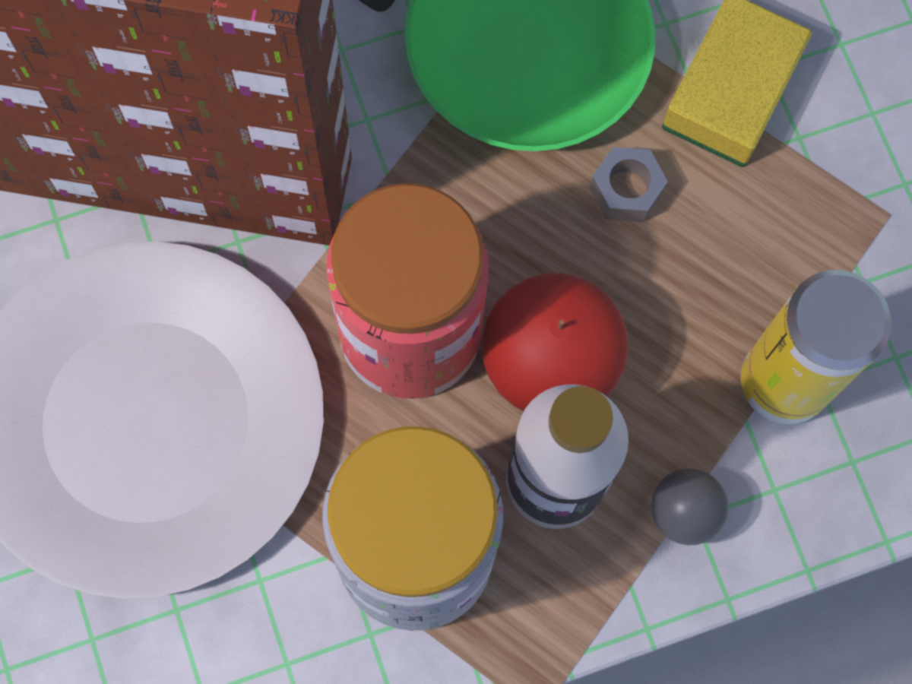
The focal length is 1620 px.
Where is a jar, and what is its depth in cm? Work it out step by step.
Location: (408, 289)
Endpoints: (330, 290), (486, 290)
Size in the image = 486 − 330 = 156 px
True size ≈ 7.9 cm
Distance from the camera = focal length × true size ÷ size in the image = 1620 × 7.9 ÷ 156 = 82.0 cm
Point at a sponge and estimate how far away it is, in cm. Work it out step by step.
Location: (736, 80)
Endpoints: (701, 147), (769, 11)
Size in the image = √((769 − 701)² + (147 − 11)²) = 152 px
True size ≈ 9.1 cm
Distance from the camera = focal length × true size ÷ size in the image = 1620 × 9.1 ÷ 152 = 97.0 cm
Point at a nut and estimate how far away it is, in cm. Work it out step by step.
Location: (636, 166)
Endpoints: (605, 216), (651, 151)
Size in the image = √((651 − 605)² + (216 − 151)²) = 80 px
True size ≈ 4.8 cm
Distance from the camera = focal length × true size ÷ size in the image = 1620 × 4.8 ÷ 80 = 97.2 cm
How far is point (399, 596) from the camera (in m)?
0.768
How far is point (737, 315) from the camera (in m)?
0.953
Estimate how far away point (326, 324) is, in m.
0.948
